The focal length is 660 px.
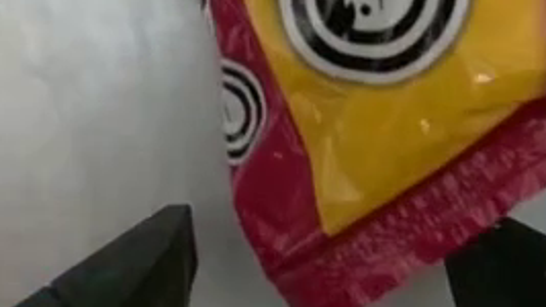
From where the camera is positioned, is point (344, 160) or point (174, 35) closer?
point (344, 160)

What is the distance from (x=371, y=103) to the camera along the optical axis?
0.239 feet

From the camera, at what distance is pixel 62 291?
0.073 meters

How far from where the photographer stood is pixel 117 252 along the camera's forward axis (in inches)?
3.32

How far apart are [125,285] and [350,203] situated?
27mm

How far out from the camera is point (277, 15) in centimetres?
7.4

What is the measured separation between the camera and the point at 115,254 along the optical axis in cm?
8.4

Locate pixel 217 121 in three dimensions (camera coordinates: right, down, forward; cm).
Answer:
(-0.8, -0.5, 10.1)

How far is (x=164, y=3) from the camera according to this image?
9.9 cm

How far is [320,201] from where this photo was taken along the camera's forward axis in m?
0.077

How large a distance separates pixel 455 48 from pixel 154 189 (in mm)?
51

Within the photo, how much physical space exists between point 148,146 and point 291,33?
3.6 cm

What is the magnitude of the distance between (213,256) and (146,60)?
32 millimetres

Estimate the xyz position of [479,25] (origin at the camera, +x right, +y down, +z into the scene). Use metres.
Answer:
(0.021, -0.013, 0.068)

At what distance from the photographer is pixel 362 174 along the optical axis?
0.075 meters

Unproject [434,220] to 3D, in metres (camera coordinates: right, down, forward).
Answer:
(0.018, 0.007, 0.076)

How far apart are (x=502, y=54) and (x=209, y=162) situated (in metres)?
0.048

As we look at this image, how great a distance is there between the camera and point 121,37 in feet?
0.326

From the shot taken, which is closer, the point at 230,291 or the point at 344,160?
the point at 344,160

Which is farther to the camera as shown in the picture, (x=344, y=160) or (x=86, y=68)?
(x=86, y=68)

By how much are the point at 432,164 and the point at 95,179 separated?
5.2cm
